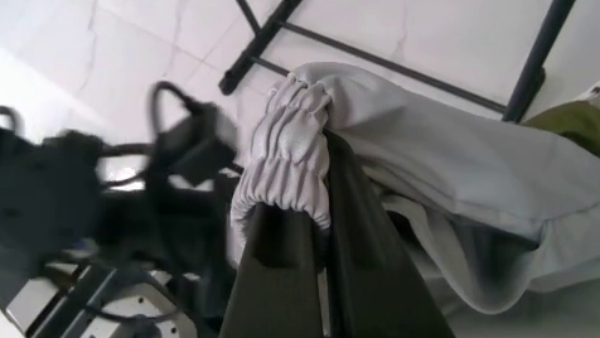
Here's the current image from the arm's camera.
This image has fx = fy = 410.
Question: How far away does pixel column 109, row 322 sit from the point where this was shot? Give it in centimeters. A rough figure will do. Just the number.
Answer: 50

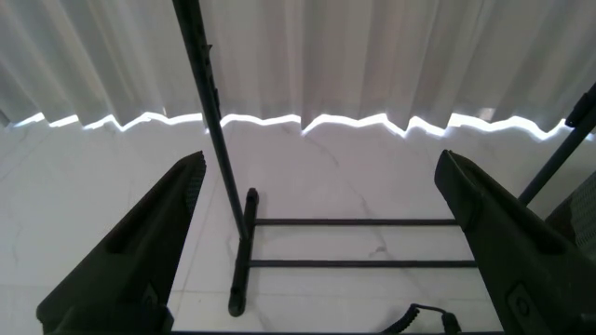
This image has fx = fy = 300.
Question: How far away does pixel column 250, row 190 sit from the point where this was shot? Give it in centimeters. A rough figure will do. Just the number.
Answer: 104

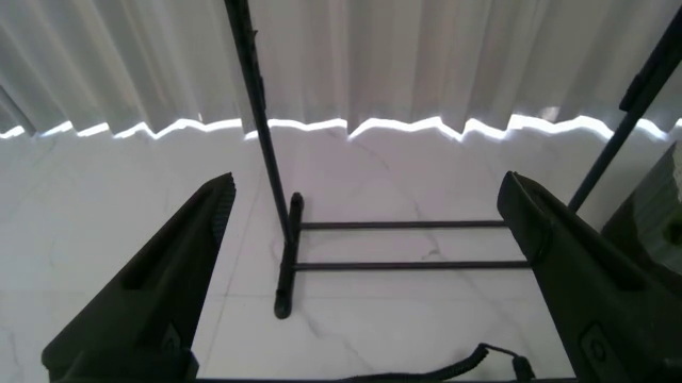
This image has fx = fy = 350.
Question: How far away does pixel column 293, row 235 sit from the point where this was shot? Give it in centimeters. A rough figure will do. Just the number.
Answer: 99

